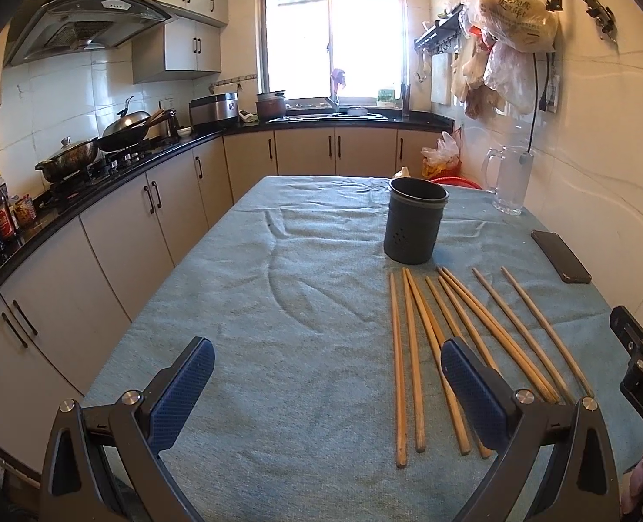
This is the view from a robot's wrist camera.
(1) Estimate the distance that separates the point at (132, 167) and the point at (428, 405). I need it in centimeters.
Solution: 120.6 centimeters
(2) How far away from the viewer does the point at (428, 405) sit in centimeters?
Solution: Its depth is about 18.9 centimeters.
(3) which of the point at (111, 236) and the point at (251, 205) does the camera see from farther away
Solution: The point at (111, 236) is deeper.
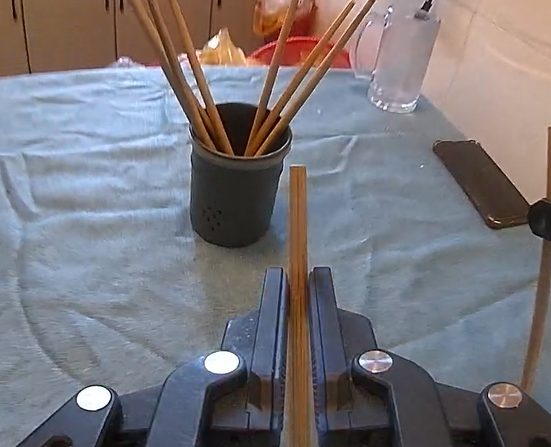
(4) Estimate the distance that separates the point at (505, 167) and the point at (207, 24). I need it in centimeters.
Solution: 121.8 centimeters
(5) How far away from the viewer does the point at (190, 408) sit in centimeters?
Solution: Its depth is about 7.1 centimeters.
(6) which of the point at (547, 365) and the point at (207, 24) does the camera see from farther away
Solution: The point at (207, 24) is deeper.
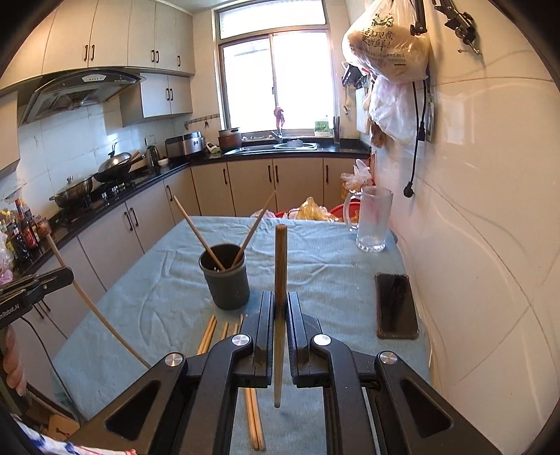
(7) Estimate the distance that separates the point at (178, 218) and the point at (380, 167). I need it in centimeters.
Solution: 146.9 centimeters
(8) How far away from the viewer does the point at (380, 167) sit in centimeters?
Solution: Its depth is about 104.9 centimeters.
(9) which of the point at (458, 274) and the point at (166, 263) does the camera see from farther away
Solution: The point at (166, 263) is deeper.
